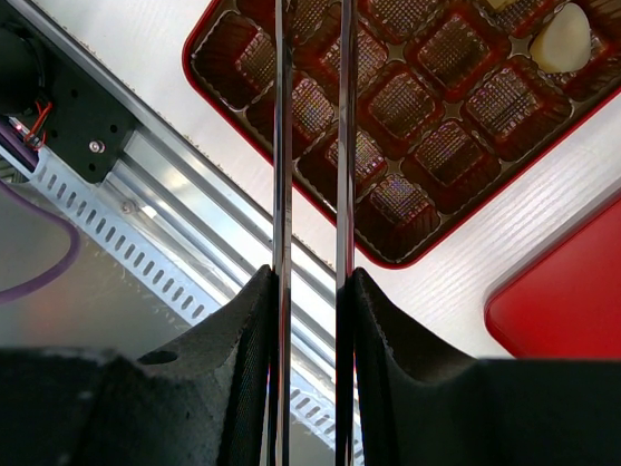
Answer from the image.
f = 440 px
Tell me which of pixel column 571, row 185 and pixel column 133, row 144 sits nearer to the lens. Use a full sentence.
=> Between pixel column 571, row 185 and pixel column 133, row 144, the one closer to the camera is pixel column 571, row 185.
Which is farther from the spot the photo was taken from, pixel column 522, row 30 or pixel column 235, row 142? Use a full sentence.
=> Checking pixel column 522, row 30 against pixel column 235, row 142, the farther from the camera turns out to be pixel column 235, row 142.
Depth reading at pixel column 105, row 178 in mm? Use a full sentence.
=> The depth of pixel column 105, row 178 is 356 millimetres.
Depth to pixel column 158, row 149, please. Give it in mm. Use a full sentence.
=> From where the picture was taken, pixel column 158, row 149 is about 336 millimetres away.
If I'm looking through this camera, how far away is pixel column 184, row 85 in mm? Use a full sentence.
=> The distance between the lens and pixel column 184, row 85 is 312 millimetres.
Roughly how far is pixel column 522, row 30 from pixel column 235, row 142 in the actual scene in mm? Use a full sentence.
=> Pixel column 522, row 30 and pixel column 235, row 142 sit about 195 millimetres from each other.
